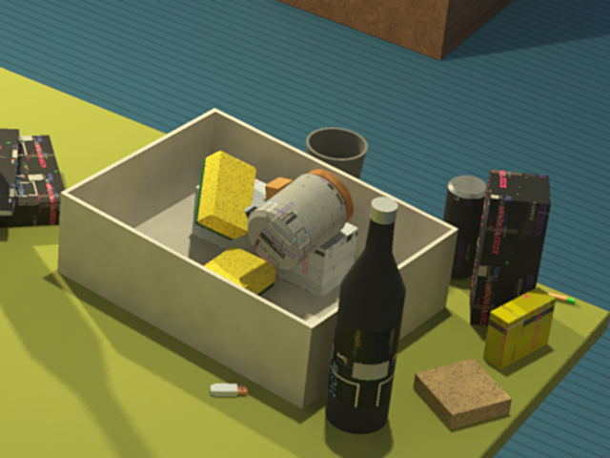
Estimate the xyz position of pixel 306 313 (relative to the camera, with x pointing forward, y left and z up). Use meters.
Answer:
(3.012, -0.002, -0.107)

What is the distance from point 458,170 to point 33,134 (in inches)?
71.78

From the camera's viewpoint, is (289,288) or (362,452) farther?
(289,288)

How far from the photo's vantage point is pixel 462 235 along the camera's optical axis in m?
3.067

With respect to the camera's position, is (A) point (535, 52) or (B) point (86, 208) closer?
(B) point (86, 208)

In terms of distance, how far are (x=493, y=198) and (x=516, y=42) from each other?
260.5 cm

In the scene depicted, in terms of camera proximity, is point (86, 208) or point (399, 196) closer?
point (86, 208)

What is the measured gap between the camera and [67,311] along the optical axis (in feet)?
9.750

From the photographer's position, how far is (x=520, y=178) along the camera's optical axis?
2.968 metres

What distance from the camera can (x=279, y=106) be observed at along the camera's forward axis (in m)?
5.145

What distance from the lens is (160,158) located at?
10.228 ft

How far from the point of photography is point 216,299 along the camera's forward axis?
2871mm

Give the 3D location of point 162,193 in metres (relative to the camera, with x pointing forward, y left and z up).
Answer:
(3.156, 0.189, 0.047)

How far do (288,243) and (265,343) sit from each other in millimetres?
148

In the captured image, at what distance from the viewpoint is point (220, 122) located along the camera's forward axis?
3.179 meters

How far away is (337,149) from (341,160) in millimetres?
80

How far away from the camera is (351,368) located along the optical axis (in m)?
2.773

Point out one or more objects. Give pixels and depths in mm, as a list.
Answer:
- bottle (367, 330): 2738 mm
